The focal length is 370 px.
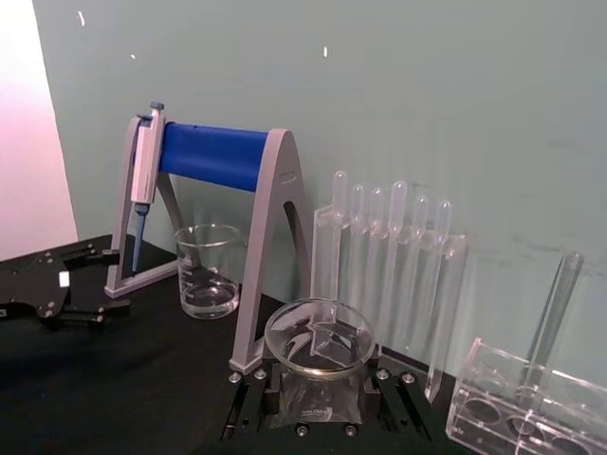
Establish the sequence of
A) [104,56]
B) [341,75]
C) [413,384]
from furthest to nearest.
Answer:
[104,56], [341,75], [413,384]

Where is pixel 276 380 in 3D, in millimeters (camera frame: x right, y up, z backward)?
(-9, -57, -138)

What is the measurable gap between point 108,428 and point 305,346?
0.299m

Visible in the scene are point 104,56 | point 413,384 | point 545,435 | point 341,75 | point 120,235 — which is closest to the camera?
point 413,384

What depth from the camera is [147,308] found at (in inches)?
21.70

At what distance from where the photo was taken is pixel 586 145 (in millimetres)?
308

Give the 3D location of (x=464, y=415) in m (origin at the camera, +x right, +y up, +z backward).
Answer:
(0.160, -0.185, -0.364)

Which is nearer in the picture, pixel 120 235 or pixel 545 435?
pixel 545 435

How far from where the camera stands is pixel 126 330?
49.9cm

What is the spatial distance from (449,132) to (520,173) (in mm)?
77

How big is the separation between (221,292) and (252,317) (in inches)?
5.13

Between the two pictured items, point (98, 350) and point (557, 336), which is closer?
point (557, 336)

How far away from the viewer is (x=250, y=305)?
16.35 inches

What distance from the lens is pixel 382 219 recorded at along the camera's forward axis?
0.389 m

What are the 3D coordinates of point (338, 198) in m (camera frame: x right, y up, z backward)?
(0.041, 0.032, -0.412)

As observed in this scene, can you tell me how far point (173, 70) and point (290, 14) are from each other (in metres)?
0.255

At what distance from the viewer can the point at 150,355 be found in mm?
452

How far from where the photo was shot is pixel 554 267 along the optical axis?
0.346 meters

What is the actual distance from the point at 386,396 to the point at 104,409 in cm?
35.8

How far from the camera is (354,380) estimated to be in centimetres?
14.2

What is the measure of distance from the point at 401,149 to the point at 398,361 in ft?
0.808

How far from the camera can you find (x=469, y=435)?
349 millimetres

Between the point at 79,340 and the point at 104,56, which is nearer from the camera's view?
the point at 79,340
